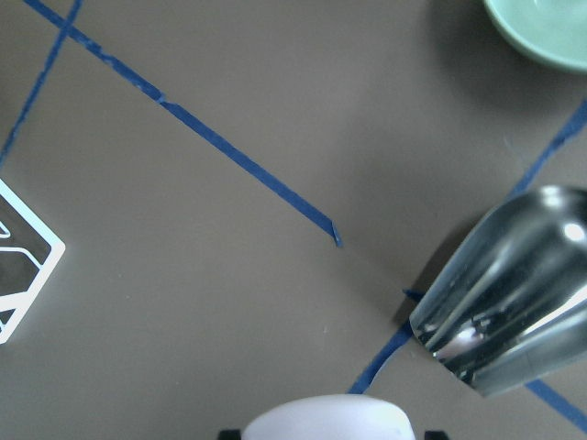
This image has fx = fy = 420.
What's the depth to the surface at (57, 25)? Answer: 0.395 metres.
Give an estimate of the distance between the surface at (570, 192) and the surface at (258, 206). Answer: 0.211 metres.
Depth order question: does the surface at (386, 325) come after the surface at (38, 402) going away from the camera? Answer: Nope.
The surface at (570, 192) or the surface at (178, 419): which one is farther away from the camera? Answer: The surface at (178, 419).
does the surface at (258, 206) exceed 0.6 metres in distance from the camera Answer: Nope.
Checking: how far is the surface at (393, 230) from my camera right now? Answer: 0.308 metres.
